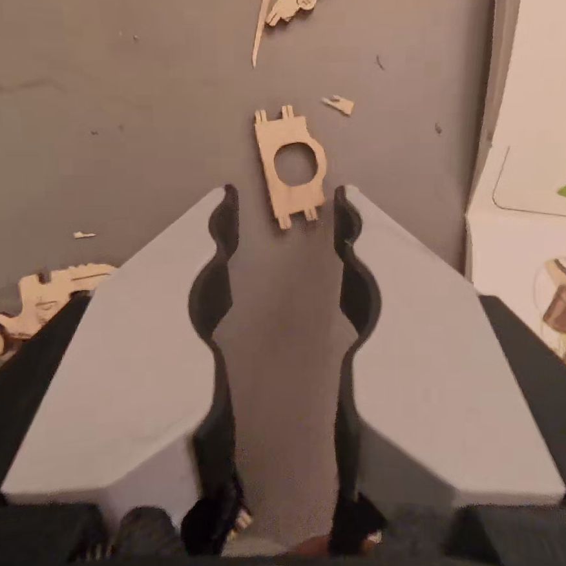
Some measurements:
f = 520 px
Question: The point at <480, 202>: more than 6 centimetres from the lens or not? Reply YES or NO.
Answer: YES

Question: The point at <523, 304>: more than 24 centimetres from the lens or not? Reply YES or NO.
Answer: NO

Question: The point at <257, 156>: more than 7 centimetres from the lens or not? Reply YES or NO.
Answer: YES

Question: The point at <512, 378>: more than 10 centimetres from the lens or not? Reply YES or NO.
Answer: NO

